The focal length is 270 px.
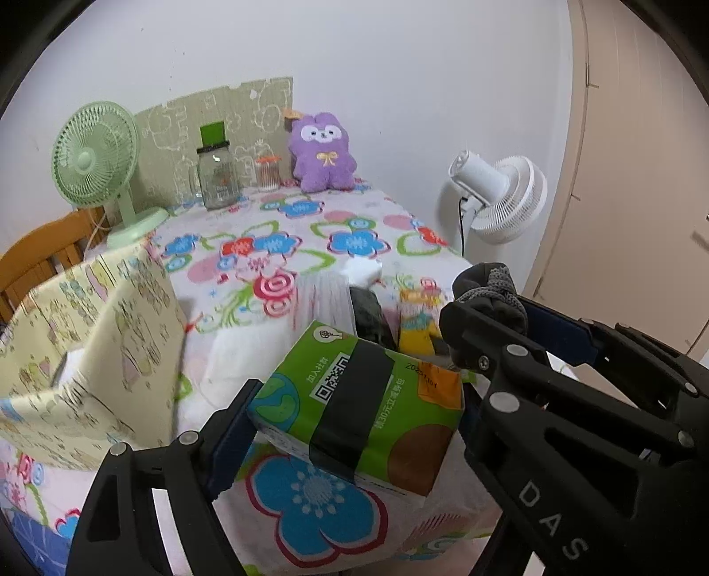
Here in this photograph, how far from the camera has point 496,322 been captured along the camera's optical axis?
91 millimetres

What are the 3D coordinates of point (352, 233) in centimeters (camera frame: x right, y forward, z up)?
(-0.6, 37.9, 10.9)

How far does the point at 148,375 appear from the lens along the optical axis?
13.7 cm

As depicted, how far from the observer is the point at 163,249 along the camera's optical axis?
1.213 feet

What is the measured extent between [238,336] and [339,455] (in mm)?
138

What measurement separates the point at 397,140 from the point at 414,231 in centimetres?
43.7

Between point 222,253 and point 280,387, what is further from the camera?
point 222,253

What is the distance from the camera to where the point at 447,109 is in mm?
613

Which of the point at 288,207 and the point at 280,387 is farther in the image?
the point at 288,207

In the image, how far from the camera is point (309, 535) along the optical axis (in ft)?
0.367

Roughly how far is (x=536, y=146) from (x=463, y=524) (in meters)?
1.178

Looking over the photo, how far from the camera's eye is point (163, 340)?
17.2 centimetres

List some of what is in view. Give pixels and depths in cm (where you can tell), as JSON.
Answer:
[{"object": "purple plush", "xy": [324, 155], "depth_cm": 50.6}, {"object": "black cloth", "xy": [368, 315], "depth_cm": 19.7}, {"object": "glass jar", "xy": [217, 177]}, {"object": "clear plastic packet", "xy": [324, 301]}, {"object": "green desk fan", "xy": [98, 164]}, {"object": "wooden chair", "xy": [40, 257]}]

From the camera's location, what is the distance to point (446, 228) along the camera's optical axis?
89.8 cm

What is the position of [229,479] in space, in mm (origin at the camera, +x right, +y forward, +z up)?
(-42, 70, -56)

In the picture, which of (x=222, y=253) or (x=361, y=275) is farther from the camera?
(x=222, y=253)

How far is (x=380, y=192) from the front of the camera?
21.04 inches

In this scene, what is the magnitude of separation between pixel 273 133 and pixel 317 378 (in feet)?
2.193
